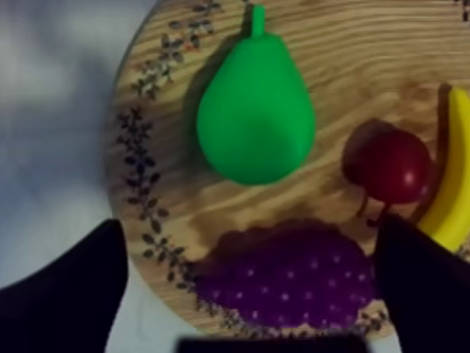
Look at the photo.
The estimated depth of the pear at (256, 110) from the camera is 226 millimetres.
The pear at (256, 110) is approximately 67 millimetres in width.
